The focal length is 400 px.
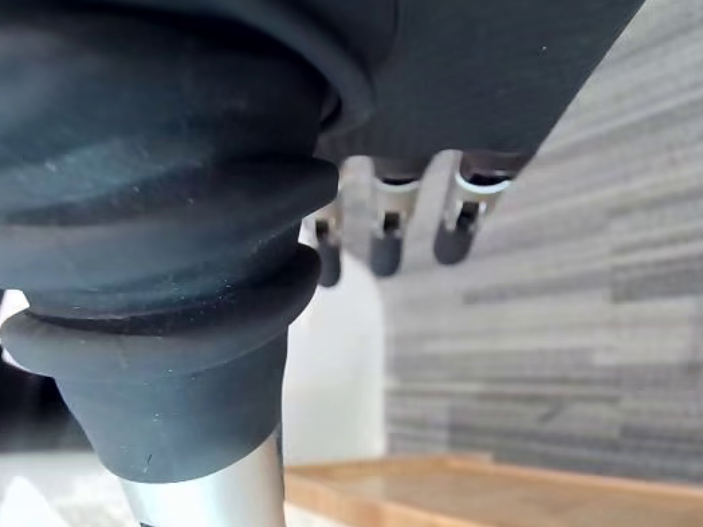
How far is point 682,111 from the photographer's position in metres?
0.52

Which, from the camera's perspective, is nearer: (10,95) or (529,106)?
(10,95)

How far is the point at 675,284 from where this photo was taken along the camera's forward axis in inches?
18.93

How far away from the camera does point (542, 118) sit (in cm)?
8.4

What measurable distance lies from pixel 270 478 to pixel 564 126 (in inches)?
25.84

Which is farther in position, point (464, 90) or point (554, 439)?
point (554, 439)

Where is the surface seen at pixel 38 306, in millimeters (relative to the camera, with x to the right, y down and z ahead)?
(-50, 7, 62)

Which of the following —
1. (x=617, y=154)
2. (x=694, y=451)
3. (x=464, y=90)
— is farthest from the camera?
(x=617, y=154)

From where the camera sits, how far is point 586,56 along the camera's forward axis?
0.07 m

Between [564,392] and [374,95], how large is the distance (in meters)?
0.57

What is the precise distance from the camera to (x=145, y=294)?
61 millimetres

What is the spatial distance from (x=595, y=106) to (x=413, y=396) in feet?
1.65

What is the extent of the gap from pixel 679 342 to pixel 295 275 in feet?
1.81

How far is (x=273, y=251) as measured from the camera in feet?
0.22

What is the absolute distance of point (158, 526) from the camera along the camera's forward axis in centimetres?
8.3

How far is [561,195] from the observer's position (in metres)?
0.59

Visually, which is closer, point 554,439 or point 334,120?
point 334,120

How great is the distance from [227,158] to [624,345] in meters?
0.58

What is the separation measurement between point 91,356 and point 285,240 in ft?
0.12

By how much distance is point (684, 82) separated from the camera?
525 millimetres

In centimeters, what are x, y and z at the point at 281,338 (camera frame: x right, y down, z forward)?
(-1.5, 1.6, 8.2)

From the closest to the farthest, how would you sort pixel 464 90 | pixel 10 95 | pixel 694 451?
pixel 10 95
pixel 464 90
pixel 694 451

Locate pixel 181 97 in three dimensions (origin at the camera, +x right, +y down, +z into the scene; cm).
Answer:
(-1.7, -1.7, 4.2)
